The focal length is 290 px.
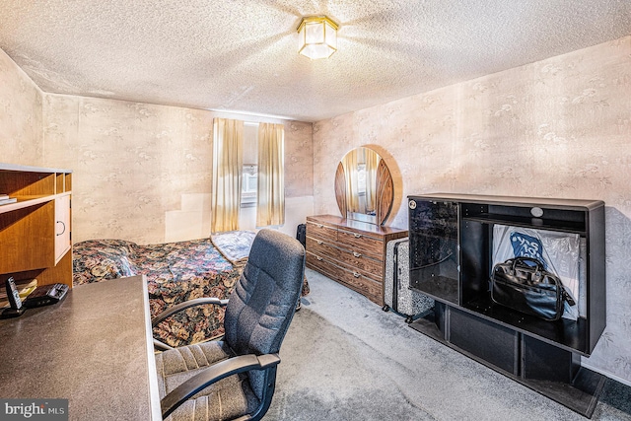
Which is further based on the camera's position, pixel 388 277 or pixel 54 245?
pixel 388 277

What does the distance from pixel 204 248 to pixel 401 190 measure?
249 centimetres

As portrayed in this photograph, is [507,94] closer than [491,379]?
No

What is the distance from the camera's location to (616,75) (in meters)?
1.97

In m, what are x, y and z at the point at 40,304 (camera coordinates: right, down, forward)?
(-1.38, 0.47, 1.45)

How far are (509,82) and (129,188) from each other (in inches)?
168

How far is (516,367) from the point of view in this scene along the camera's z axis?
208 cm

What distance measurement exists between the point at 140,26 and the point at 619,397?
388cm

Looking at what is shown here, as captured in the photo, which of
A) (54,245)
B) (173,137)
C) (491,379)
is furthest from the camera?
(173,137)

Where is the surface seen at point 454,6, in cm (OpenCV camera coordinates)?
(77, -113, 159)

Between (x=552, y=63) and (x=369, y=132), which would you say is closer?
(x=552, y=63)

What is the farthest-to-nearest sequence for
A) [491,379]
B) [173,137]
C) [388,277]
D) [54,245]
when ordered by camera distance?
[173,137]
[388,277]
[491,379]
[54,245]

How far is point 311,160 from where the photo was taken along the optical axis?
196 inches

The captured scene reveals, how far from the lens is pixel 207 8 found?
1610 mm

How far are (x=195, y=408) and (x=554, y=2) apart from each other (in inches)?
105

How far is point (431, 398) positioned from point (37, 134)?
4278 mm

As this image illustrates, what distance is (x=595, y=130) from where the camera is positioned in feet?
6.75

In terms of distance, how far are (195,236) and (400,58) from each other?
3368 mm

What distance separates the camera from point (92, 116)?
11.1 ft

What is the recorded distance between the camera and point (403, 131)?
342 centimetres

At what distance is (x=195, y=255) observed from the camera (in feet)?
10.5

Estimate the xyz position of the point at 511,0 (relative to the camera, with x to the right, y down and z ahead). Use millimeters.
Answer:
(1050, -1126, 1537)

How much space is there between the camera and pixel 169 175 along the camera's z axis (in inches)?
151
